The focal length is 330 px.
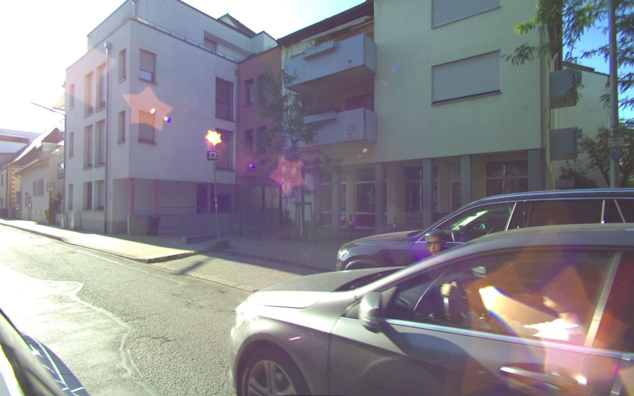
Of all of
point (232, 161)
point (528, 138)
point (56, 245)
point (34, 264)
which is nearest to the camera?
point (34, 264)

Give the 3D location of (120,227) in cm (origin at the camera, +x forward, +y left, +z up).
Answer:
(1658, 967, -150)

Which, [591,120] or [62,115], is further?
[591,120]

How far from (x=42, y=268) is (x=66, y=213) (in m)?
15.6

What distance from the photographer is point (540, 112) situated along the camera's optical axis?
391 inches

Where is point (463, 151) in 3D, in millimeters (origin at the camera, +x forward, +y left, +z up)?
(11214, -5142, 1497)

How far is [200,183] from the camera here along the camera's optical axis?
20.2 meters

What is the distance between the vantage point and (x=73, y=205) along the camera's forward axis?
19969 mm

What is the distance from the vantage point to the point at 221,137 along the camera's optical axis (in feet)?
69.1

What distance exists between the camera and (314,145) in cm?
1351

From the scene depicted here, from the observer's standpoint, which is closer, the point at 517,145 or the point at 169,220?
the point at 517,145

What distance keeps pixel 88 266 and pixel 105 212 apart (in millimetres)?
9547

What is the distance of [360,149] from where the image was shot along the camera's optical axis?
13.6m

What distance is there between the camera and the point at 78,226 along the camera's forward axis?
62.4ft

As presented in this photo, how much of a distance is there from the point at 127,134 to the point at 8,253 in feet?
22.5

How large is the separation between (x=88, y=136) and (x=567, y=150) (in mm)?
25405

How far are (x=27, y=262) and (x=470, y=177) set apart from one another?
43.7 ft

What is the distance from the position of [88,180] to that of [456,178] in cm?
1907

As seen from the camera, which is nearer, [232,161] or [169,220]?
[169,220]

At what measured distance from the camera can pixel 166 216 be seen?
16.8m

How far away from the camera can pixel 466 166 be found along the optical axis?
1316 cm

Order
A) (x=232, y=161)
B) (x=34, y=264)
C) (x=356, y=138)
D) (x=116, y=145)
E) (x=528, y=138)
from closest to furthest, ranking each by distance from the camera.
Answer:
(x=34, y=264) < (x=528, y=138) < (x=356, y=138) < (x=116, y=145) < (x=232, y=161)

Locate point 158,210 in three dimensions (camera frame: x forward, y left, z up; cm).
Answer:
(1817, 844, -70)
